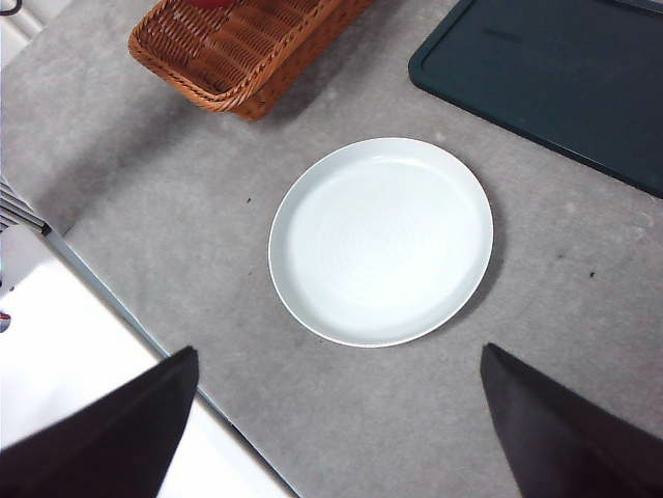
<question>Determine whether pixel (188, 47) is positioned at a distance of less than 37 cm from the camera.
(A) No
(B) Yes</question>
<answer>A</answer>
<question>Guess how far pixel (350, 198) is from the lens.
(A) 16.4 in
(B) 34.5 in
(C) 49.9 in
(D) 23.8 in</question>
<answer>A</answer>
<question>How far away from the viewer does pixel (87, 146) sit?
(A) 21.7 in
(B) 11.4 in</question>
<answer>A</answer>
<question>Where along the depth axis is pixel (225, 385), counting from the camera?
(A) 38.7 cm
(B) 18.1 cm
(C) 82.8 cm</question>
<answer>A</answer>
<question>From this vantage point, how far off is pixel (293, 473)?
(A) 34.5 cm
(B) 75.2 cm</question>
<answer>A</answer>
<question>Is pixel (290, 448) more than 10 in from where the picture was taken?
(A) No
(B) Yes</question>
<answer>B</answer>
